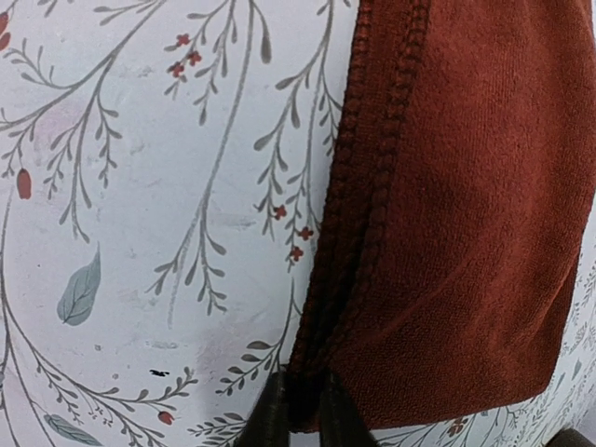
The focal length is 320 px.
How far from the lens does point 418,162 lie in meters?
0.085

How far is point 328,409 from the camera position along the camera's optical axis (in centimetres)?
7.0

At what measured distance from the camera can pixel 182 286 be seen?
0.272 ft

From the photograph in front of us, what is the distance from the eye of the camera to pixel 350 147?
87 mm

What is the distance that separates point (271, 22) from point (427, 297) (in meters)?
0.095

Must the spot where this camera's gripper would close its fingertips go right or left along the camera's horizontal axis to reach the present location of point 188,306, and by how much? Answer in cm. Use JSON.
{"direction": "left", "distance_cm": 3.3}

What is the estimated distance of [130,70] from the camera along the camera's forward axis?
0.069 metres

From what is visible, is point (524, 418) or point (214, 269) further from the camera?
point (524, 418)

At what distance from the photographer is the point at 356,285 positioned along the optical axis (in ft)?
0.287

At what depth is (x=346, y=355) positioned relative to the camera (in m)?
0.094

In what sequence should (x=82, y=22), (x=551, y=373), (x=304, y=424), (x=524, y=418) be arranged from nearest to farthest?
(x=82, y=22) → (x=304, y=424) → (x=551, y=373) → (x=524, y=418)

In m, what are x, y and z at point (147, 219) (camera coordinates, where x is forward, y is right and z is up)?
(0.077, -0.040, 0.001)

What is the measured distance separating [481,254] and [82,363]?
136 millimetres

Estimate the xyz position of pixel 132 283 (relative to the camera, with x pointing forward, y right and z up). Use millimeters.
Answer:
(79, -46, -17)

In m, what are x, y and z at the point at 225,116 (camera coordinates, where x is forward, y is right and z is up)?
(0.079, -0.019, 0.027)

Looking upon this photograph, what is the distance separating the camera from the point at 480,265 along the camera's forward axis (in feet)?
0.317

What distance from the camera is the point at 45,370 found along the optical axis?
0.239 feet

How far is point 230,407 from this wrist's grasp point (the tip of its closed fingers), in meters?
0.027

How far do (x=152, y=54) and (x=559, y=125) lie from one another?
0.505 feet

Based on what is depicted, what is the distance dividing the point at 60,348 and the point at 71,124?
2.65 inches

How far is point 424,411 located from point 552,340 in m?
0.083

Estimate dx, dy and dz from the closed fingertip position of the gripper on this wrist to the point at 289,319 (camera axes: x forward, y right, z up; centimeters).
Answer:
(0.1, -0.5, 2.2)

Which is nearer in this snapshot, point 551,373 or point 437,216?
point 437,216

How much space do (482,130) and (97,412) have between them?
0.160 metres

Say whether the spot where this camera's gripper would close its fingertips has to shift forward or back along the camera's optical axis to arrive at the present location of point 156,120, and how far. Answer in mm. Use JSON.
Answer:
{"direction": "back", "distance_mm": 20}

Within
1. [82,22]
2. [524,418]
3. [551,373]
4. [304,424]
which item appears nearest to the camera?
[82,22]
